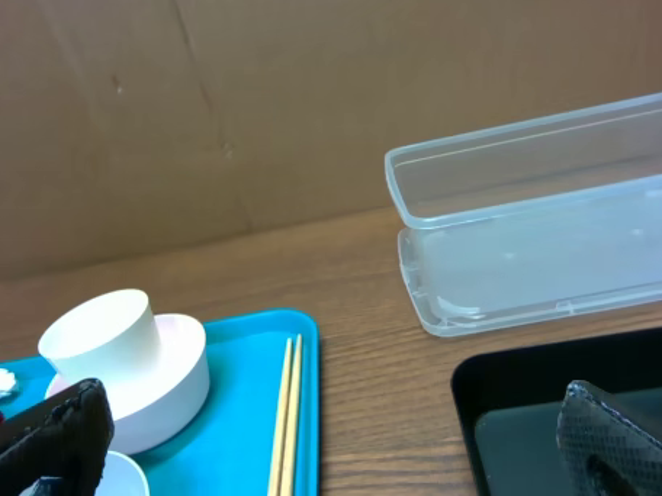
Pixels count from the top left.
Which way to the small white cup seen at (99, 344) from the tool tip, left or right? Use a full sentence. Relative to my fingers, the small white cup seen at (99, 344) is on my left.
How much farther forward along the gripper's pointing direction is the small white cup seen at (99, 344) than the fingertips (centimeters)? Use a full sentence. Counting only the direction the gripper points, the small white cup seen at (99, 344) is ahead of the jaw tips by 18 cm.
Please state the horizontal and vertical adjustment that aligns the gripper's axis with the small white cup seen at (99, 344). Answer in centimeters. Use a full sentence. The sideways and vertical offset from the gripper's axis to the small white cup seen at (99, 344) is 16 cm left and 12 cm down.
